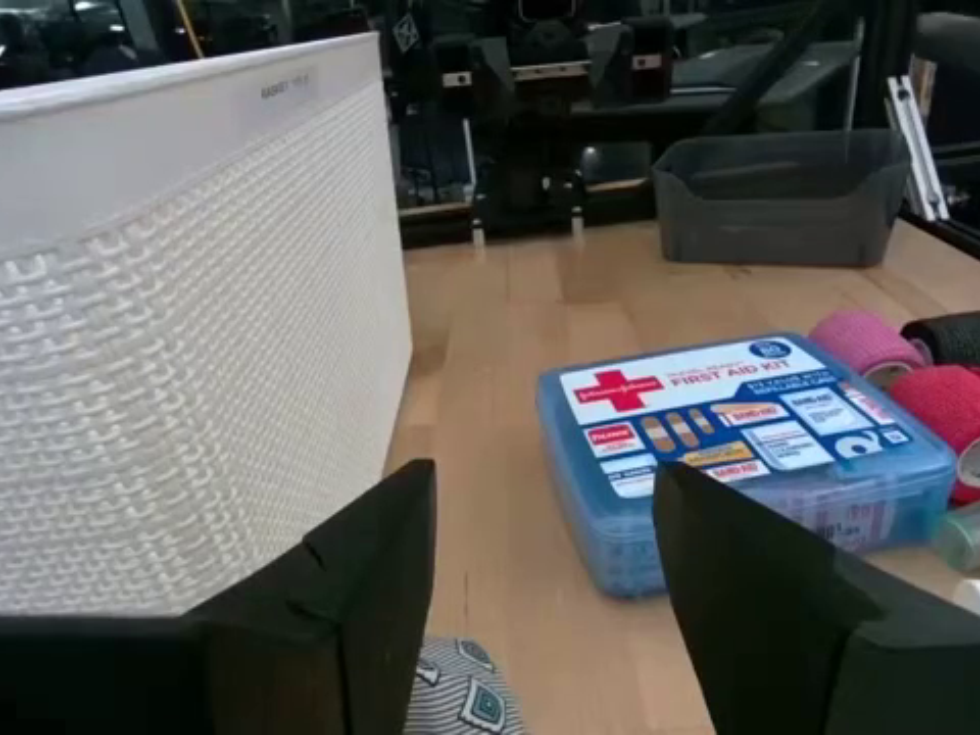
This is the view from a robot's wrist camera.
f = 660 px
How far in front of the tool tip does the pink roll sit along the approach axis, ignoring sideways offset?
0.264 m
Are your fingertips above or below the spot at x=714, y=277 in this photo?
below
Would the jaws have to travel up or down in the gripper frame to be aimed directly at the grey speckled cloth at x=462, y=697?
down
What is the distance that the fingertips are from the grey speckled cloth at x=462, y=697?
0.108 m
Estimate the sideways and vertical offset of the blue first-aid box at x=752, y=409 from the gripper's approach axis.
right by 0.122 m, down by 0.070 m
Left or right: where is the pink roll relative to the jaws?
right
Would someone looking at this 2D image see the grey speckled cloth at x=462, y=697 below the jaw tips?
yep
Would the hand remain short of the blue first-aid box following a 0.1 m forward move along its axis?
yep
